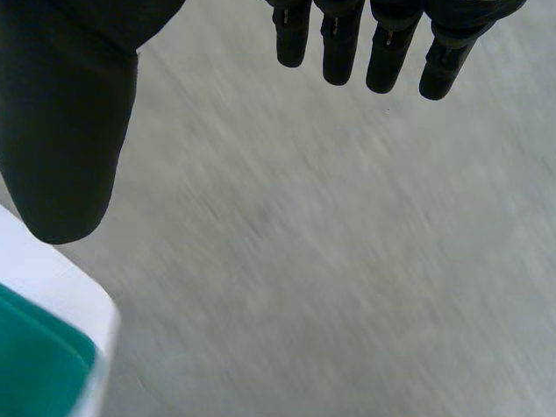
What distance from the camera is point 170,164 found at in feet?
1.75

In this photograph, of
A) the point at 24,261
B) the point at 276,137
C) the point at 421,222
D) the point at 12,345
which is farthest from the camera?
the point at 421,222

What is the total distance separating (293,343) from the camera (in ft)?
2.27

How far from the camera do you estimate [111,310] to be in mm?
514

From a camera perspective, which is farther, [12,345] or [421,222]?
[421,222]

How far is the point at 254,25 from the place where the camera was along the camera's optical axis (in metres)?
0.52

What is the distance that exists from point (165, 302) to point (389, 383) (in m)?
0.56

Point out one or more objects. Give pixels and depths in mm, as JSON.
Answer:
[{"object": "green cloth", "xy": [32, 366], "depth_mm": 256}]

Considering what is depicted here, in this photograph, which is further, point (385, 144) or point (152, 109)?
point (385, 144)

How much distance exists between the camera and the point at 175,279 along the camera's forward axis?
1.913 ft

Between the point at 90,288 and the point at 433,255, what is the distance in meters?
0.66

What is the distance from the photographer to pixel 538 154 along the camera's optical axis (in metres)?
0.76

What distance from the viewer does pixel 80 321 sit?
0.43 metres

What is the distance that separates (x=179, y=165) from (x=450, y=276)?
629 millimetres

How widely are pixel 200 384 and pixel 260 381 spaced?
121 mm

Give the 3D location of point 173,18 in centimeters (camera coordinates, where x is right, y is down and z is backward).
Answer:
(-14.9, -27.0, -48.3)

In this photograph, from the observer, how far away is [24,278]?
402 mm

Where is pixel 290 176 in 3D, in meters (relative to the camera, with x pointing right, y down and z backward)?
(0.022, -0.055, -0.599)
